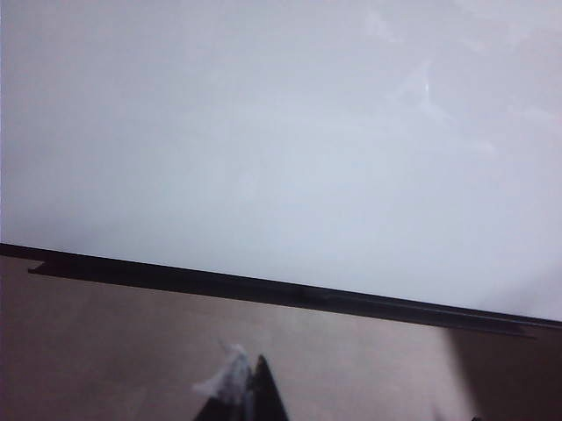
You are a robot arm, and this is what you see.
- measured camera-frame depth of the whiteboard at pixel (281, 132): 39.9 cm.
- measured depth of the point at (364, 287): 50.5 cm.
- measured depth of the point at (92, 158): 40.4 cm.
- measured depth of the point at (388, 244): 47.4 cm.
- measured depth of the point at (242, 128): 39.5 cm.
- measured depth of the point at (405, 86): 38.4 cm.
